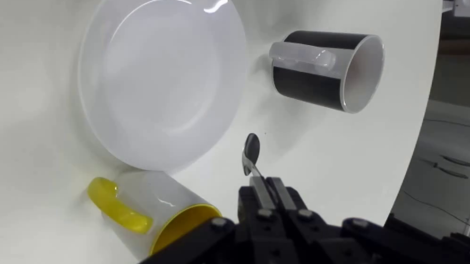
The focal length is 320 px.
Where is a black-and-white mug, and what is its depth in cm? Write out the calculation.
Pixel: (311, 87)
Opposite edges: (271, 68), (381, 75)
Apparent span = √((381 - 271)² + (75 - 68)²) = 110 px
Physical span ≈ 13.2 cm
Depth = focal length × physical span / apparent span = 320 × 13.2 / 110 = 38.4 cm
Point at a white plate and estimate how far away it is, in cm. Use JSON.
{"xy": [162, 64], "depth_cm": 30.9}
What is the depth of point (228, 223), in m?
0.12
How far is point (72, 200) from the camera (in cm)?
30.4
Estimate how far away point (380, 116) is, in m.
0.68
